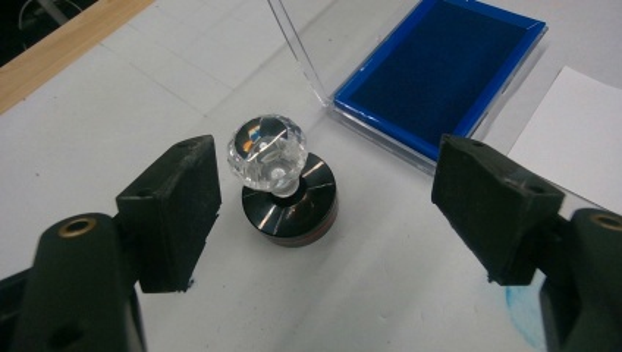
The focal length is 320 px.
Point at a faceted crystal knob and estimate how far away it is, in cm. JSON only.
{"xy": [266, 157], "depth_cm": 12.9}
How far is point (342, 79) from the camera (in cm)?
23.4
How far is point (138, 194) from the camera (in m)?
0.073
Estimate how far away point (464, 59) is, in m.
0.210
